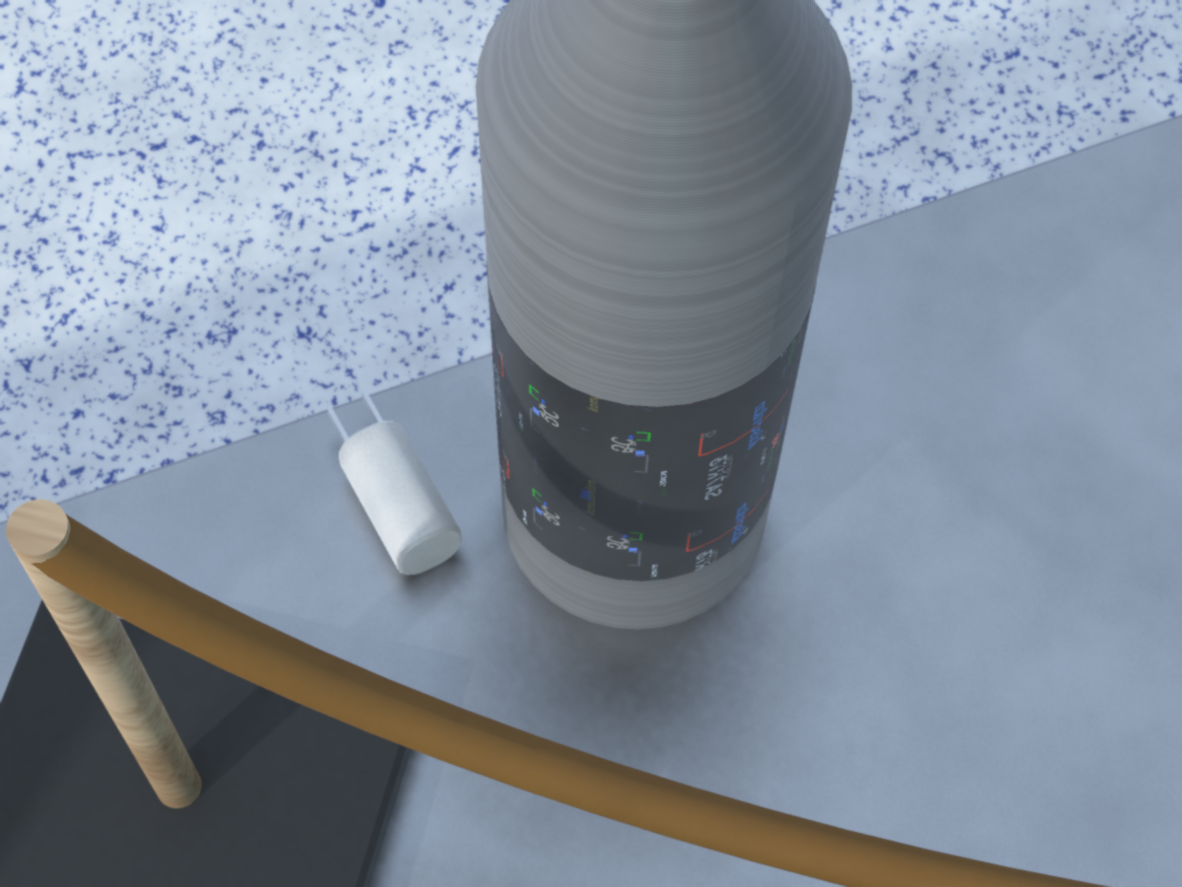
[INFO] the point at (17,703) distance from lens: 646 millimetres
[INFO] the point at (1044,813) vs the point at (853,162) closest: The point at (1044,813)
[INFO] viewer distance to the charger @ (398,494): 668 millimetres
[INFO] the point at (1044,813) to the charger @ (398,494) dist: 226 millimetres
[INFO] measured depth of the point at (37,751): 639 millimetres
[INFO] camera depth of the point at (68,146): 1521 millimetres
